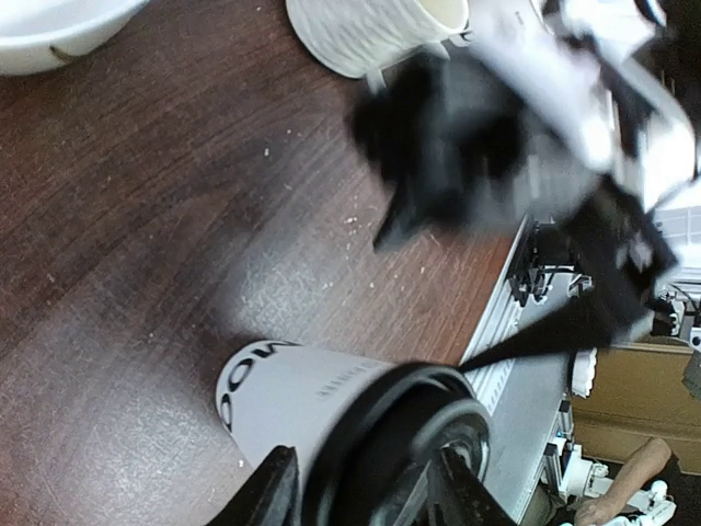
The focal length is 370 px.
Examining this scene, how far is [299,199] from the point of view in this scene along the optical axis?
218 mm

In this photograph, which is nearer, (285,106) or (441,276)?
(285,106)

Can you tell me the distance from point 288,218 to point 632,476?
107.5 centimetres

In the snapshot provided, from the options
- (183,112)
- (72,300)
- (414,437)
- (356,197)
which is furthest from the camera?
(356,197)

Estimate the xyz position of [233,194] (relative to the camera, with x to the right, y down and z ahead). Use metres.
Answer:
(-0.067, -0.042, 0.186)

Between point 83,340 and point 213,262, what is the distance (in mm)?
76

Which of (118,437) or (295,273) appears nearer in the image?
(118,437)

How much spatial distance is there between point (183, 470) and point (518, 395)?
0.48 meters

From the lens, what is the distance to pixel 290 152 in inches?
8.31

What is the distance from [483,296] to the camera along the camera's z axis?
39.9 cm

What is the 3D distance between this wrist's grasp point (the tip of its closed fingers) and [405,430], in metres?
0.02

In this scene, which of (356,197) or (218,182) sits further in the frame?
(356,197)

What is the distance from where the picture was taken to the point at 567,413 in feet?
2.37

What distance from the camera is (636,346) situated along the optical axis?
2174 millimetres

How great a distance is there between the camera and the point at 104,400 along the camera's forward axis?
137mm

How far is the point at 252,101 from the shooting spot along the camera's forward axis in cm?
19.0

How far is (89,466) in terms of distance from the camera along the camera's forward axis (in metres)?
0.13

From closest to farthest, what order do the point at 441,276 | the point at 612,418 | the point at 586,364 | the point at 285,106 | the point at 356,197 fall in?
1. the point at 285,106
2. the point at 356,197
3. the point at 441,276
4. the point at 586,364
5. the point at 612,418

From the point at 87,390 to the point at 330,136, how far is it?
20.5 cm

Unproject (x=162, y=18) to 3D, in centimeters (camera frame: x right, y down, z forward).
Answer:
(-10.5, -13.5, 14.4)

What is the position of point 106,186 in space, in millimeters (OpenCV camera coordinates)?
(-115, -39, 138)

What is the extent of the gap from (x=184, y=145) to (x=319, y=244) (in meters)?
0.10

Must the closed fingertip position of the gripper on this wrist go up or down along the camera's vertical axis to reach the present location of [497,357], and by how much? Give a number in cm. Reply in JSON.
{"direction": "up", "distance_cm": 1.9}

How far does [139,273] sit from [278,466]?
0.12m

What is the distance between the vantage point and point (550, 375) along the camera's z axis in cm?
63.3

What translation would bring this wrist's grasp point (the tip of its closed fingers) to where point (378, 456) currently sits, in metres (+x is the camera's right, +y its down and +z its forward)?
(0.004, 0.000, 0.006)

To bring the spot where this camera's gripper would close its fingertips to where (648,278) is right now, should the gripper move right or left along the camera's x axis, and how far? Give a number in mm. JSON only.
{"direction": "right", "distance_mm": 92}
